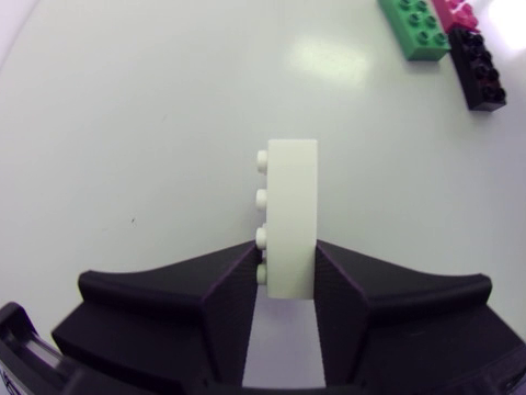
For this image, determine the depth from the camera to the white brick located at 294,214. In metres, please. Looks like 0.11 m.
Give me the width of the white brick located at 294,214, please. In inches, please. Around 1 in across.
